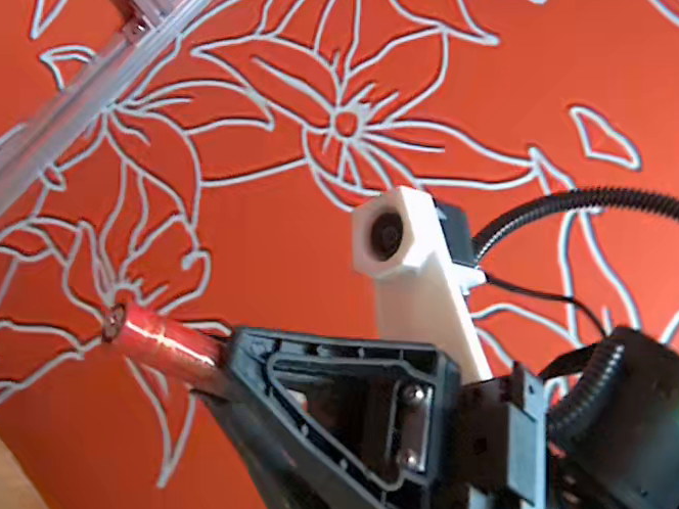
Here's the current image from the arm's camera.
Where along the depth axis is the red battery located at 166,336, counting from the camera (centimetres)? Just the number.
21.4
What depth does the camera see pixel 469,108 at (centimetres)? Just the number.
74.3
Quick one: depth of pixel 646,378 (centimetres)? Just the number.
28.3
is pixel 278,156 closer than 200 cm to the camera
yep
Camera-to-pixel 232,286 range (centimetres)? Just the number.
74.6
Give an estimate of the distance between the red battery located at 166,336 and pixel 559,325. (in centimetres) Just the number.
54.4
Pixel 463,67 — depth (centimetres)? Just the number.
75.1
